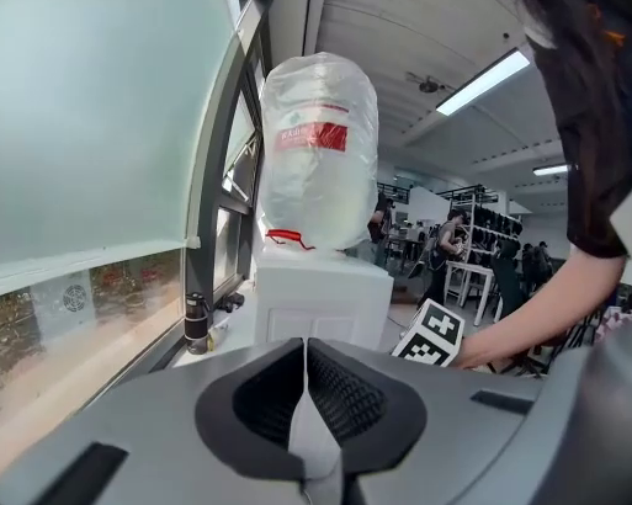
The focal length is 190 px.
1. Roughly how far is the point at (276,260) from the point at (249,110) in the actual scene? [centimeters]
around 143.5 centimeters
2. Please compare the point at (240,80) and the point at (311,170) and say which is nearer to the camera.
the point at (311,170)
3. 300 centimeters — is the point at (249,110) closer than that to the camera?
yes
